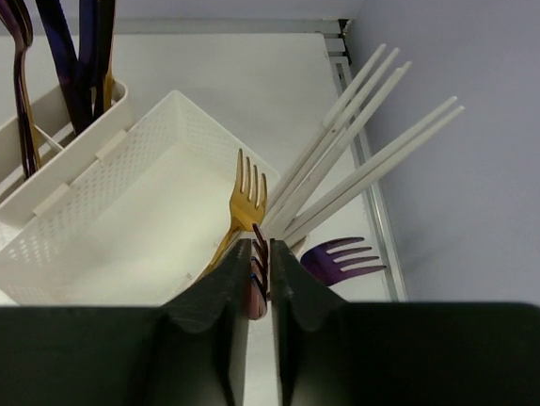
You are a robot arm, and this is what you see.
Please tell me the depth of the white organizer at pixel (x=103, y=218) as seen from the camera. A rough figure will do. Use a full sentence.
The estimated depth of the white organizer at pixel (x=103, y=218) from the camera is 36 cm.
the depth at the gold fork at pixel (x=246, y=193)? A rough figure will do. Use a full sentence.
Measured from the camera, the gold fork at pixel (x=246, y=193) is 19 cm away.
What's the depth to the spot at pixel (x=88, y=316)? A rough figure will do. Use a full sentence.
The range from the camera to the spot at pixel (x=88, y=316) is 3 cm.
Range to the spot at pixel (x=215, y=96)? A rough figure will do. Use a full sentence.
The spot at pixel (x=215, y=96) lies at roughly 43 cm from the camera.
